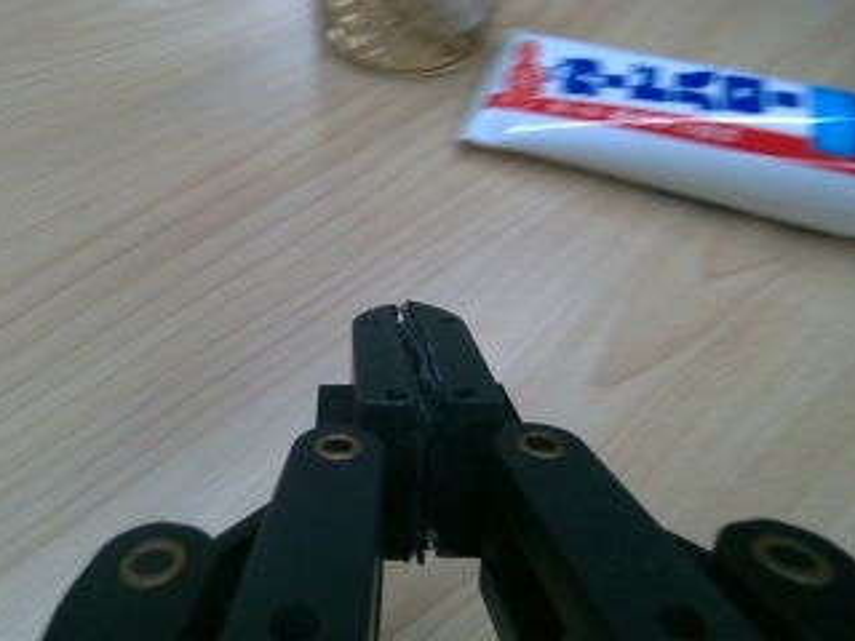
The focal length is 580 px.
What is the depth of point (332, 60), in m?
0.23
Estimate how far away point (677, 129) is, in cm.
17.5
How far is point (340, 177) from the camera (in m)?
0.20
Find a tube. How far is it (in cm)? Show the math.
Position in the image: (698, 126)
Opposite edges: (682, 194), (706, 65)
Size in the image = √((706 - 682)² + (194 - 65)²) = 131 px
Physical size ≈ 4.2 cm
Depth = focal length × physical size / size in the image = 580 × 4.2 / 131 = 18.6 cm
